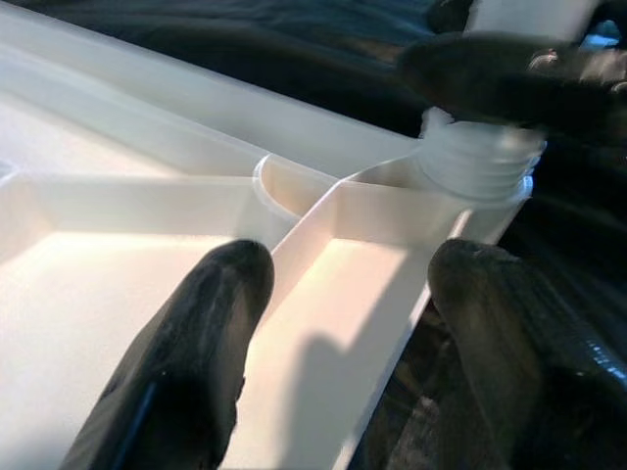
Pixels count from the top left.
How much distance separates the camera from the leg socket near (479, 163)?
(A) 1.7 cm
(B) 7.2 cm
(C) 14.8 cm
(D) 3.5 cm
C
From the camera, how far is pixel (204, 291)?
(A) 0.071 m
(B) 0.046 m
A
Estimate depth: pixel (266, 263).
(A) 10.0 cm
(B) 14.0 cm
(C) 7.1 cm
A
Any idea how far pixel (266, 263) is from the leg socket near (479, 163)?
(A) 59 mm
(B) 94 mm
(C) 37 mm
B
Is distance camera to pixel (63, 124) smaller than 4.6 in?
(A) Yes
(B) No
B
